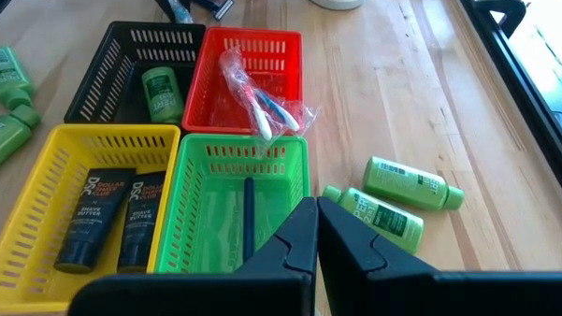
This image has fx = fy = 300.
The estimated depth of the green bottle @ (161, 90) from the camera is 34.6 cm.
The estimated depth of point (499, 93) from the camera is 40.2 cm.
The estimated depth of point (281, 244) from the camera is 6.9 cm.
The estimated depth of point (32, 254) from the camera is 24.5 cm.
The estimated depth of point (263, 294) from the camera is 3.4 cm.
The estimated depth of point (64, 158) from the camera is 28.1 cm.
